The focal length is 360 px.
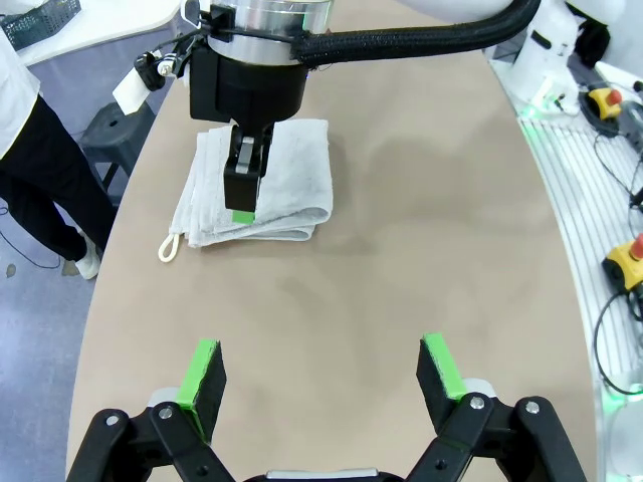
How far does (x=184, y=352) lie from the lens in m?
0.352

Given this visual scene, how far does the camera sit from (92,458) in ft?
0.217

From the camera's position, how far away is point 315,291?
15.18 inches

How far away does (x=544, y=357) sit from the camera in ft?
1.122

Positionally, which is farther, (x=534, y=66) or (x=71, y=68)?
(x=71, y=68)

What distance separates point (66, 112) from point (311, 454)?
2.587 m

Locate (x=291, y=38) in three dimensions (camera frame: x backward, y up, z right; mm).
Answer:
(-205, 133, -18)

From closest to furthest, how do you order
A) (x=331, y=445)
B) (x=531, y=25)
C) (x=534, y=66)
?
(x=331, y=445)
(x=531, y=25)
(x=534, y=66)

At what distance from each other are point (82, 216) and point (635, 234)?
151.4 centimetres

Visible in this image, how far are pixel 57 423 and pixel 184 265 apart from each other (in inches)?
51.00

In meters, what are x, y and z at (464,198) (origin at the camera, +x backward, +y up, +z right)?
(-0.445, 0.064, 0.186)

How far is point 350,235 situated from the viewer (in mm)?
418

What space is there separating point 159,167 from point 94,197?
723 millimetres

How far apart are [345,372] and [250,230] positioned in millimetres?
190

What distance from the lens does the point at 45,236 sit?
3.344ft

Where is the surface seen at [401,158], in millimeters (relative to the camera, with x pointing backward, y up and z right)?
(-477, 121, 109)

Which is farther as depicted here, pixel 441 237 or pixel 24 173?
pixel 24 173

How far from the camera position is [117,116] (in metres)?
1.229

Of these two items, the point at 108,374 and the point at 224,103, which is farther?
the point at 108,374

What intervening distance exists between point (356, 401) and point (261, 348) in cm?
10.7

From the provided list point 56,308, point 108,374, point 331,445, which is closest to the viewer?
point 331,445

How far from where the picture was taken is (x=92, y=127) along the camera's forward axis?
3.981 feet

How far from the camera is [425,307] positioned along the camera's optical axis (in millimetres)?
375
